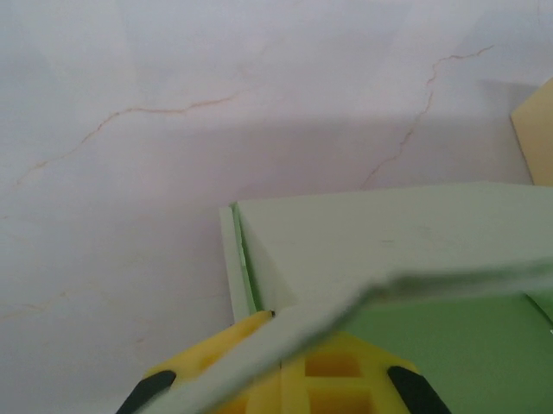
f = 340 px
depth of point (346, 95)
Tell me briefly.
The camera sees point (346, 95) at a depth of 23.6cm.
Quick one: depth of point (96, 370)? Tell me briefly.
Measured from the camera, point (96, 370) is 14.8cm away.
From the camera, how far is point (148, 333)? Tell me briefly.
Point (148, 333) sits 15.7cm from the camera.
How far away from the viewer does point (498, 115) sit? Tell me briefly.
The distance from the camera to point (498, 115) is 25.3cm.
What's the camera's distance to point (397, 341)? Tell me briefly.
Looking through the camera, point (397, 341) is about 17.2cm away.
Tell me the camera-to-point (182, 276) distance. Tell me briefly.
In this image, the depth of point (182, 276) is roughly 17.0cm.
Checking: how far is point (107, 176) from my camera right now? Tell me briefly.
Relative to the camera, point (107, 176) sits at a depth of 18.4cm.
